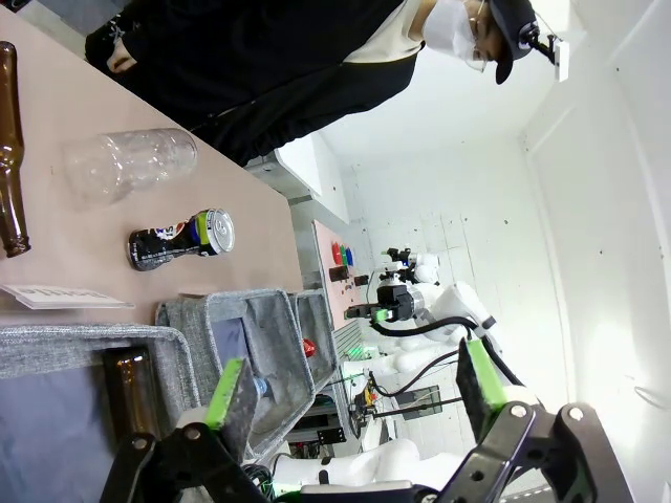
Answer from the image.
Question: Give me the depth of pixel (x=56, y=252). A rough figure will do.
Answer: approximately 0.3m

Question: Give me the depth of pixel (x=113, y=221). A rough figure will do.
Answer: approximately 0.4m

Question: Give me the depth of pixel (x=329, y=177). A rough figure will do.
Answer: approximately 2.5m

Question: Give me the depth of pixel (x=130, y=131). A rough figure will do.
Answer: approximately 0.5m

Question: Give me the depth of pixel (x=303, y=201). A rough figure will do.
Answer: approximately 3.1m

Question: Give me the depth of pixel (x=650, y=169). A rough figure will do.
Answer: approximately 1.7m

